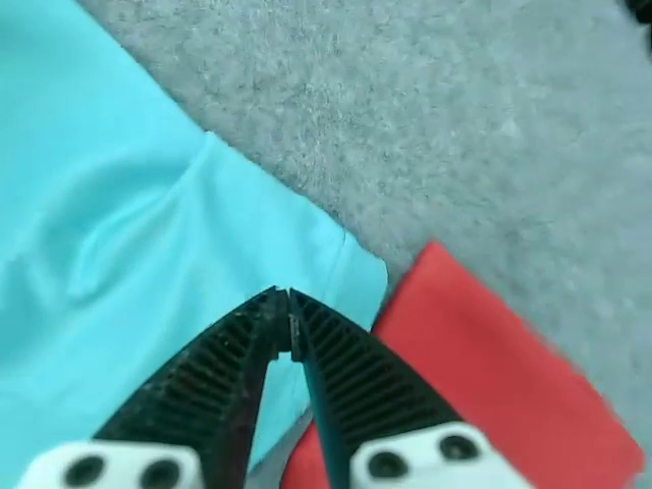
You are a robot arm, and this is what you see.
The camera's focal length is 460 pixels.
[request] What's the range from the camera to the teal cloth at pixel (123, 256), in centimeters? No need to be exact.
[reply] The depth is 19 centimeters.
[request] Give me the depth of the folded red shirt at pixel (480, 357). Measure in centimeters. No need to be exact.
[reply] 23 centimeters, roughly.
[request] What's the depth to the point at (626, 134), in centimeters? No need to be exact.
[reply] Maybe 27 centimeters.
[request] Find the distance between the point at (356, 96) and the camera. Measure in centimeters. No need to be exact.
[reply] Close to 22 centimeters.
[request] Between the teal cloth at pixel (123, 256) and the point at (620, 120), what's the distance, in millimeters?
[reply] It comes to 278 millimeters.
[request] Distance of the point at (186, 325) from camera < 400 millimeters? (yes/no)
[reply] Yes.
